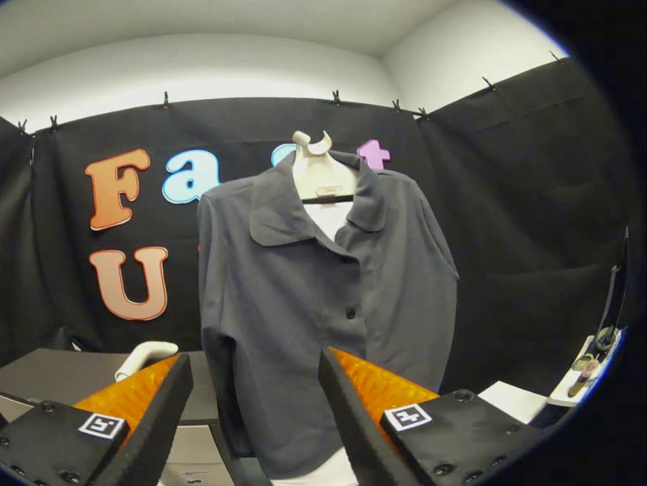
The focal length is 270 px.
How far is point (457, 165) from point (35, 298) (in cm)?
204.5

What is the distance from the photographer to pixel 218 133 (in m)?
0.93

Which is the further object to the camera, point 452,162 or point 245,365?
point 452,162

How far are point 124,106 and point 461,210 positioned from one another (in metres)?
1.71

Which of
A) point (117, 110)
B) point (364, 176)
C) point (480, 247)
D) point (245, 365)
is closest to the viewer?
point (245, 365)

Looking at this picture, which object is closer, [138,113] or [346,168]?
[346,168]

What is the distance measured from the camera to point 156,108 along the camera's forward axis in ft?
2.64

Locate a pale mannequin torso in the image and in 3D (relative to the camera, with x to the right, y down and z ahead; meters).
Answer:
(321,172), at (0.000, -0.133, 0.431)

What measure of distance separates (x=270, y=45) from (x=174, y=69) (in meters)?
0.62

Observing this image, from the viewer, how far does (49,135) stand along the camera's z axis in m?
0.56

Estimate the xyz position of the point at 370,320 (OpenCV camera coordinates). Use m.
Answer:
(0.080, 0.138, 0.402)

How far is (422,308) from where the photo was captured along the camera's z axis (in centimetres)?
44.5

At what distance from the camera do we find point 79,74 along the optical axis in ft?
2.02

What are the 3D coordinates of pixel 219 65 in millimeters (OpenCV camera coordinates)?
(-446, -1048, 979)

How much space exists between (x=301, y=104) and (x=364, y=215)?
982 mm

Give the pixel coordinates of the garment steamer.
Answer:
(143,356)

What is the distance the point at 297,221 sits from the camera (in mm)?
374

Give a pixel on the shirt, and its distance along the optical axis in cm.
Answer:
[317, 313], 37.6 cm

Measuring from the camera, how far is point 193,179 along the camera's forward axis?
0.90 meters

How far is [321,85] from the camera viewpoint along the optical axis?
3.984ft
